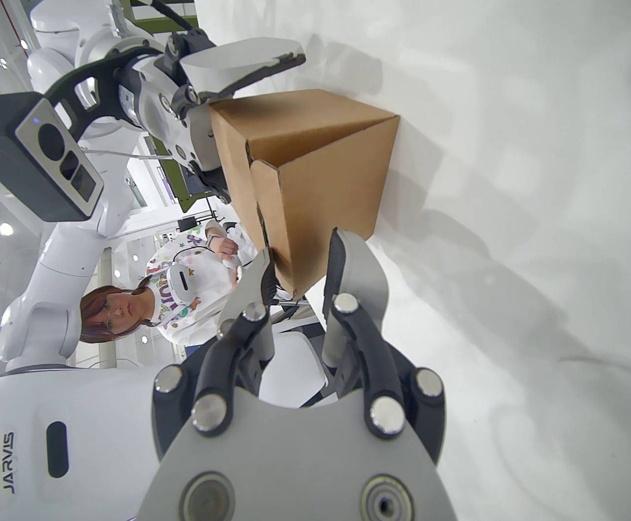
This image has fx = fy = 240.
How far is the point at x=337, y=37 from me, looking through this camera?
=> 12.8 cm.
Checking: how far is the point at x=200, y=193 from my camera right now?
=> 105.7 cm.
How far into the scene is the point at x=309, y=253, counting from the camera?
=> 12.1 cm.
Find the real distance, not the image one, between the point at x=205, y=380 and the point at x=309, y=253.
=> 7.3 cm.
Estimate how far from the lens the point at x=538, y=201 is.
=> 7.4 cm.
